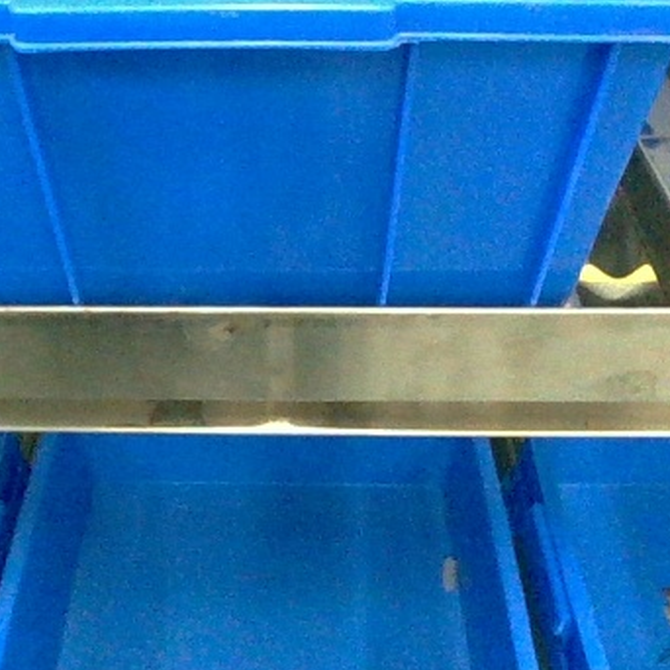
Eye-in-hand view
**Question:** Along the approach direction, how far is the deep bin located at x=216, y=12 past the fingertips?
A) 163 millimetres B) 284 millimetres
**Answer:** A

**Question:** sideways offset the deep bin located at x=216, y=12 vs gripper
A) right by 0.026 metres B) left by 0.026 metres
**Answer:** B

